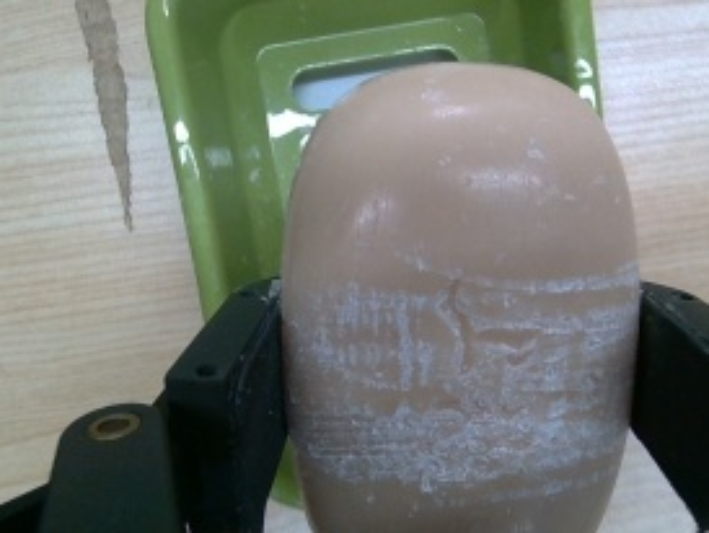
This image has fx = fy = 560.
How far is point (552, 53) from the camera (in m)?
0.123
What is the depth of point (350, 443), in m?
0.075
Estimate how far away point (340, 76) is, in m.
0.140
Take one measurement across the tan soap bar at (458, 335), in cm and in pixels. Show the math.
Actual span ≈ 5.0 cm
Edges: (283, 335), (635, 335)
Apparent span = 635 - 283 = 352 px
